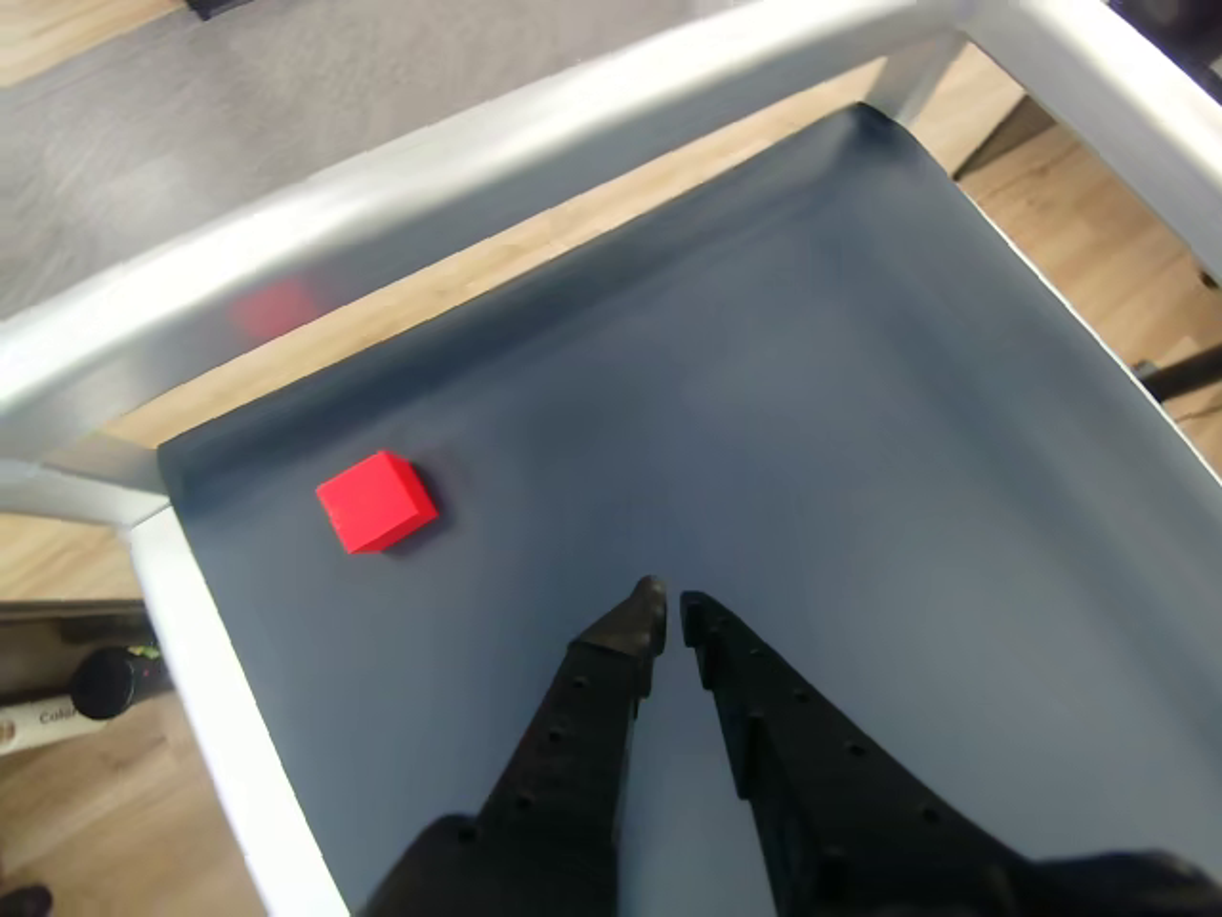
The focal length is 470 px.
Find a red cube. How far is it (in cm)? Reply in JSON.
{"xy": [375, 501], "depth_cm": 18.6}
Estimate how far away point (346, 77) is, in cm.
136.5
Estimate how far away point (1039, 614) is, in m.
0.22
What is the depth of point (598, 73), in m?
0.16
